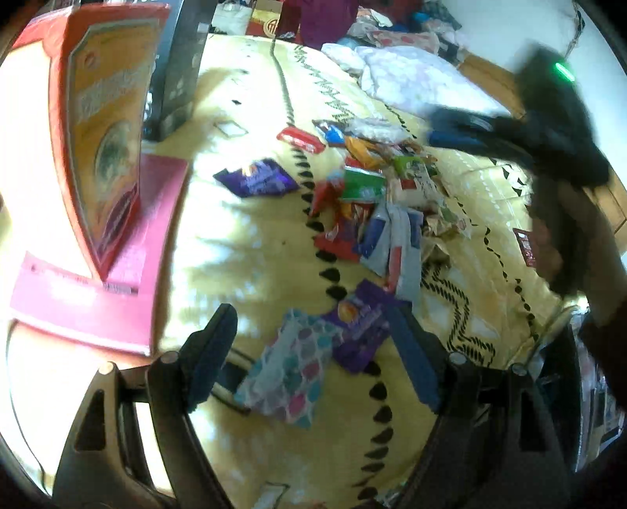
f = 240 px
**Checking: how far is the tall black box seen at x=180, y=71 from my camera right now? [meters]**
About 0.190m from the camera.

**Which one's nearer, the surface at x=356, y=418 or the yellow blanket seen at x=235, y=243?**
Pretty sure it's the surface at x=356, y=418.

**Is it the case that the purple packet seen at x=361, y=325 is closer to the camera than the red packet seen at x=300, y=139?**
yes

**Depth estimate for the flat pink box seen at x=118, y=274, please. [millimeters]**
Roughly 122mm.

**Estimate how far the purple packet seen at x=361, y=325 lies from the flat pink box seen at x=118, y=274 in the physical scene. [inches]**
Around 6.9in, point to point.

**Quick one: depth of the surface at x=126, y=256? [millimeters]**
Estimated at 132mm.

